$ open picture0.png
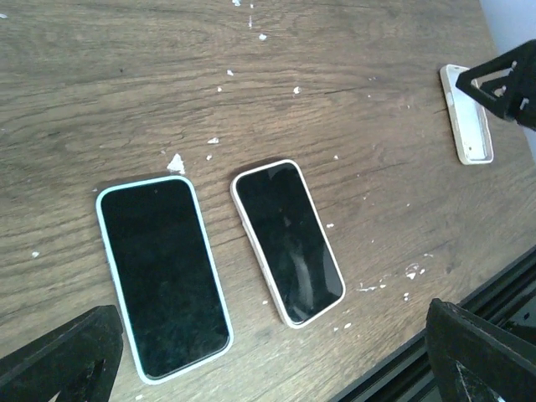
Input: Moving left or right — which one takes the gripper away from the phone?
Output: right
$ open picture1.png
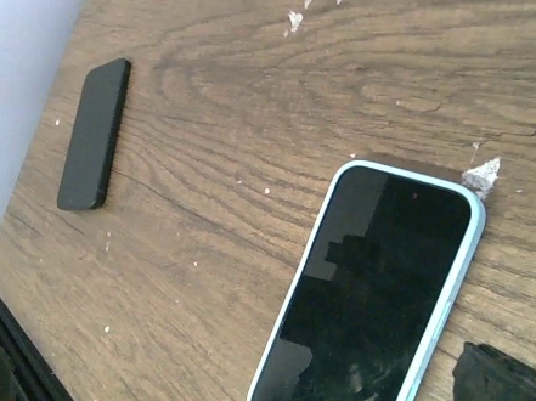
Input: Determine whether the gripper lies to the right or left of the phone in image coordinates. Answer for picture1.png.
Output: left
